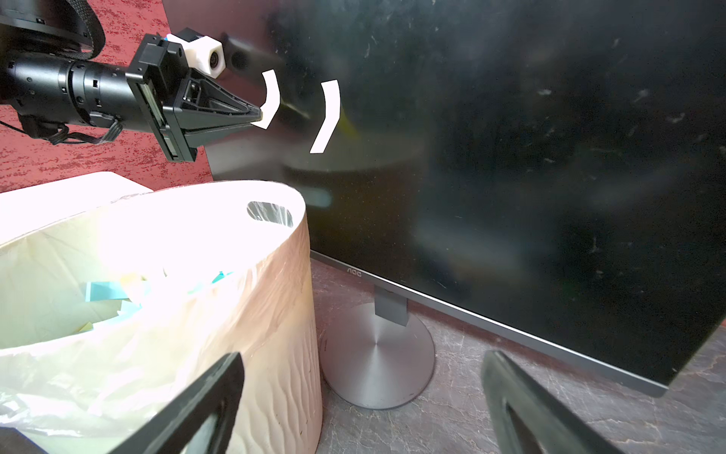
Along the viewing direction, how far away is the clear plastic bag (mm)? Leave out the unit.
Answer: 372
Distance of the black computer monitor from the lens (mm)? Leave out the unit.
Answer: 196
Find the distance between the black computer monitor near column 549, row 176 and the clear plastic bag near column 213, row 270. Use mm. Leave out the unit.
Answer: 412
